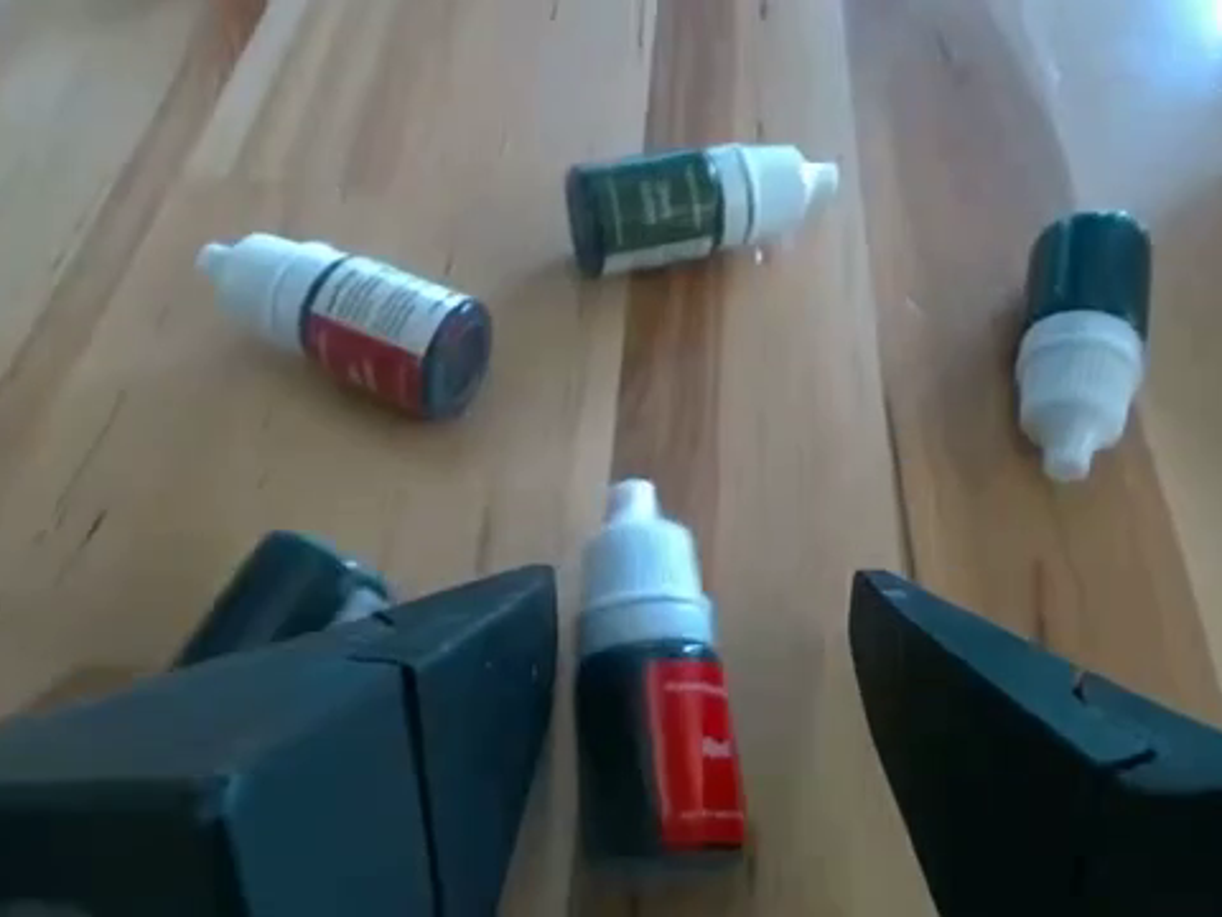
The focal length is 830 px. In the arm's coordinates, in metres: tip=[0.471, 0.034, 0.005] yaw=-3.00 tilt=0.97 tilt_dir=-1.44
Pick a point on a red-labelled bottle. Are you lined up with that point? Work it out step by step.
Red-labelled bottle: pixel (653, 694)
Where the gripper would land if it went straight down: (714, 603)
Gap right in the image ≈ -0.009 m
Gap up in the image ≈ -0.014 m
Image right, in the arm's axes = (cos(yaw), sin(yaw)) = (cos(-3.00), sin(-3.00)) = (-0.990, -0.141)
Image up, in the arm's axes = (-sin(yaw), cos(yaw)) = (0.141, -0.990)
Move = gap right × image right + gap up × image up = -0.009 × (-0.990, -0.141) + (-0.014) × (0.141, -0.990) = (0.007, 0.015) m
Target = tip + move = (0.471, 0.034) + (0.007, 0.015) = (0.478, 0.049) m
Length of the move = √(0.007² + 0.015²) = 0.017 m
Lined up (within 0.02 m)? 0.017 < 0.02, so yes
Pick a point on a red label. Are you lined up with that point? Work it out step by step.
Red label: pixel (355, 317)
Where the gripper would land if it went straight down: (714, 603)
Gap right in the image ≈ -0.052 m
Gap up in the image ≈ 0.040 m
Image right, in the arm's axes = (cos(yaw), sin(yaw)) = (cos(-3.00), sin(-3.00)) = (-0.990, -0.141)
Image up, in the arm's axes = (-sin(yaw), cos(yaw)) = (0.141, -0.990)
Move = gap right × image right + gap up × image up = -0.052 × (-0.990, -0.141) + 0.040 × (0.141, -0.990) = (0.057, -0.032) m
Target = tip + move = (0.471, 0.034) + (0.057, -0.032) = (0.528, 0.002) m
Length of the move = √(0.057² + (-0.032)²) = 0.065 m
Lined up (within 0.02 m)? 0.065 ≥ 0.02, so no
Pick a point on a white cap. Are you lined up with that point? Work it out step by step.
White cap: pixel (1078, 334)
Where the gripper would land if it went straight down: (714, 603)
Gap right in the image ≈ 0.059 m
Gap up in the image ≈ 0.044 m
Image right, in the arm's axes = (cos(yaw), sin(yaw)) = (cos(-3.00), sin(-3.00)) = (-0.990, -0.141)
Image up, in the arm's axes = (-sin(yaw), cos(yaw)) = (0.141, -0.990)
Move = gap right × image right + gap up × image up = 0.059 × (-0.990, -0.141) + 0.044 × (0.141, -0.990) = (-0.052, -0.052) m
Target = tip + move = (0.471, 0.034) + (-0.052, -0.052) = (0.419, -0.018) m
Length of the move = √((-0.052)² + (-0.052)²) = 0.074 m
Lined up (within 0.02 m)? 0.074 ≥ 0.02, so no
